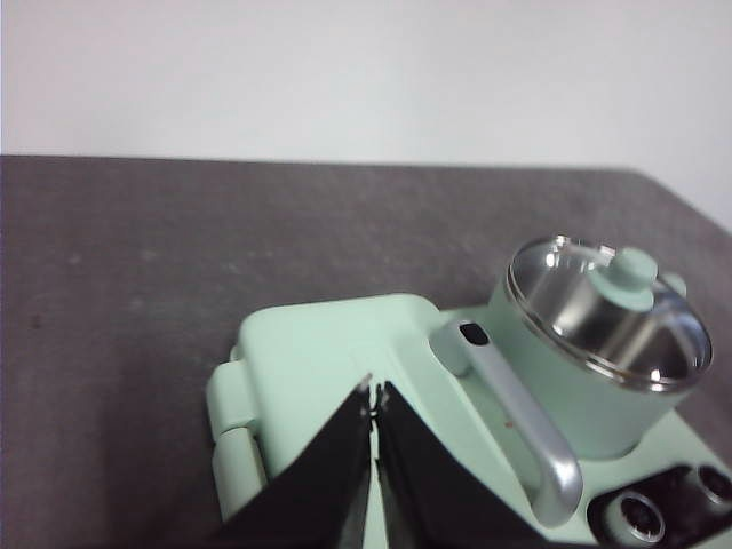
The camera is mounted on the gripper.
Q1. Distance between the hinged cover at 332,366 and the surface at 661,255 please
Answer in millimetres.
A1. 657 mm

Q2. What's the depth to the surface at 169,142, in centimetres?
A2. 65.5 cm

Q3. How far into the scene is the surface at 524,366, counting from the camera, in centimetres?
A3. 36.6 cm

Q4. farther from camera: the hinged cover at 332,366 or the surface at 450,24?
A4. the surface at 450,24

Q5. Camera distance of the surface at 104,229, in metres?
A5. 0.532 m

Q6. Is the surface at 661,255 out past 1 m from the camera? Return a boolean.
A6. false

